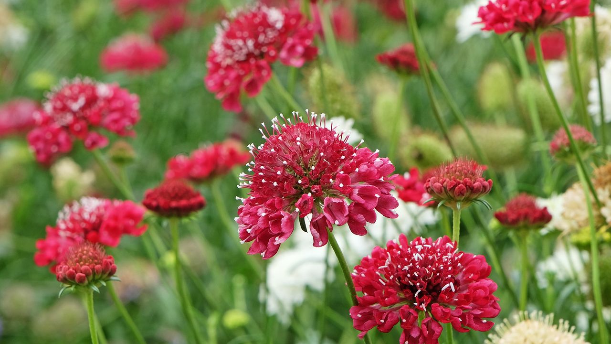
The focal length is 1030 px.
Would a 13 centimetres slot accommodate the flower head profile near column 310, row 184 widthwise? Write 1 for yes and 0 for no. 1
Do you know how wide the thin green stem near column 594, row 261 is? approx. 0.2 centimetres
How wide is the green stem near column 560, row 112 from the gripper's point of view? approx. 0.2 centimetres
Give me the depth of the thin green stem near column 594, row 261. approx. 38.8 centimetres
